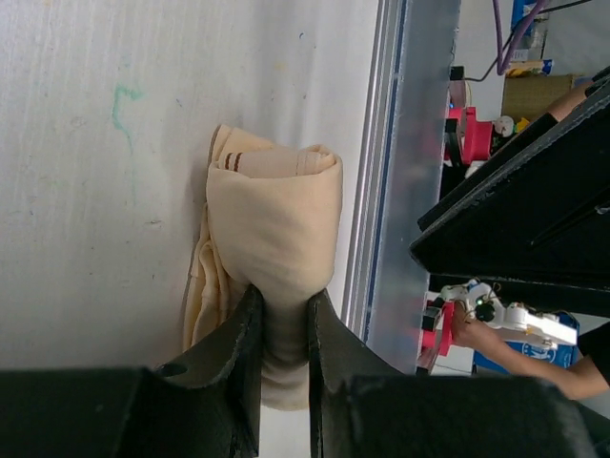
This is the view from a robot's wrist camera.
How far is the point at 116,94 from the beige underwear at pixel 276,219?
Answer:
I'd say 5.8 centimeters.
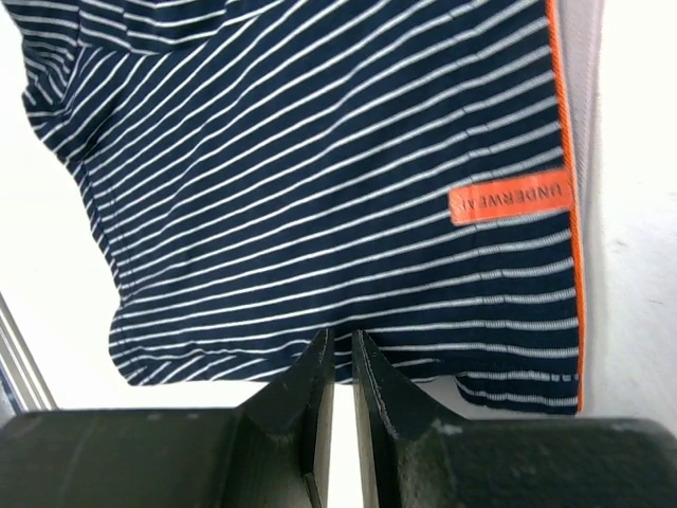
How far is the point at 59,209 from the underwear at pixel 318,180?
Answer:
I'd say 19.7 centimeters.
